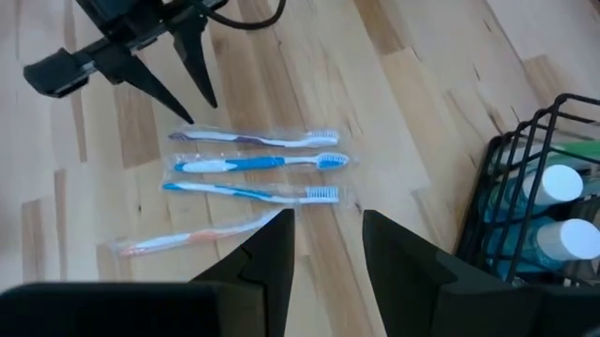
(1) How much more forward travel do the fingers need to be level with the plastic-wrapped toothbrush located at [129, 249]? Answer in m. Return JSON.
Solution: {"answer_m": 0.174}
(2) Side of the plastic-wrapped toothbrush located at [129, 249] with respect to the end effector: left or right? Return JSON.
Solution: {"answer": "left"}
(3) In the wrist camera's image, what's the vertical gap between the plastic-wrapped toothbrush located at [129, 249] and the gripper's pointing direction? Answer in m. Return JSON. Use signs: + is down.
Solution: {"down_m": 0.136}
